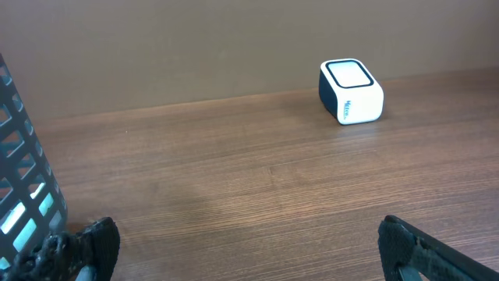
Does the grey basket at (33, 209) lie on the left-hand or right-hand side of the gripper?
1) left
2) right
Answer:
1)
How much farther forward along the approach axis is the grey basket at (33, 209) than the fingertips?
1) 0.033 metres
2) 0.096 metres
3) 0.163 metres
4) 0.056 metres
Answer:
2)
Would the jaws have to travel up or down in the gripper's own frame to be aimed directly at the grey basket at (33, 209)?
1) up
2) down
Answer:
2)
